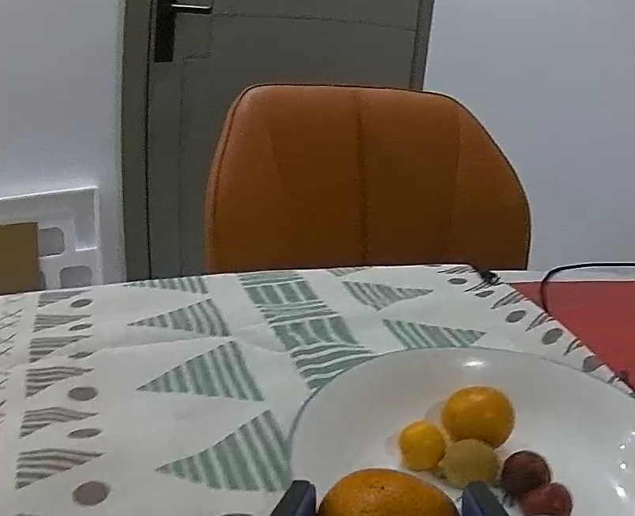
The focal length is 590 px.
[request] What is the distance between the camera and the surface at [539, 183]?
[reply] About 126.1 cm
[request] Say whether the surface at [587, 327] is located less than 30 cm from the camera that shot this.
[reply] No
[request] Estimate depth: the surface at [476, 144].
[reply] About 83.9 cm
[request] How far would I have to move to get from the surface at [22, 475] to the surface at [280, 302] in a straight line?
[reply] About 26.1 cm
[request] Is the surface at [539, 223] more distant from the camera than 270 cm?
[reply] No
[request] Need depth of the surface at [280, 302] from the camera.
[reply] About 47.7 cm
